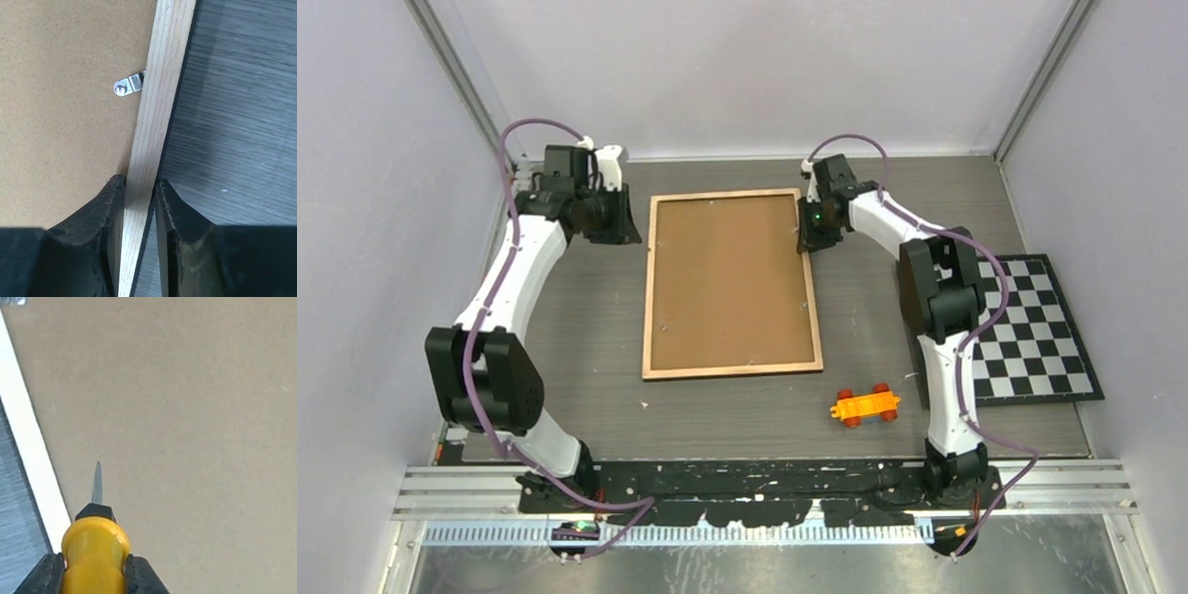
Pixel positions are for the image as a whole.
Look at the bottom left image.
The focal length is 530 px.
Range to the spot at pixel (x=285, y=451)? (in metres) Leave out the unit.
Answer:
0.348
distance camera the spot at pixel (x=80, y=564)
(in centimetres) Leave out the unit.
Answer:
11.8
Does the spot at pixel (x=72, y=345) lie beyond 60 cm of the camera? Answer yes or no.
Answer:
No.
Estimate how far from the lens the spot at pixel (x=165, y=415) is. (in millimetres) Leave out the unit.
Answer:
323
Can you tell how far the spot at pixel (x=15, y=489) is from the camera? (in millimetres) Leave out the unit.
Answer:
307
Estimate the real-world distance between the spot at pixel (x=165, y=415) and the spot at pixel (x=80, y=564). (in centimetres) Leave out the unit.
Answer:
21.1
